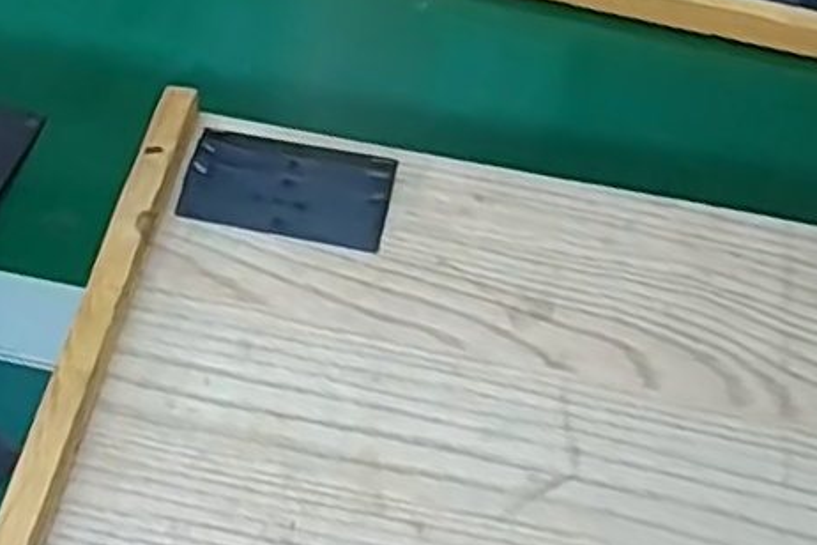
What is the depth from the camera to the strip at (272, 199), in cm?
49.5
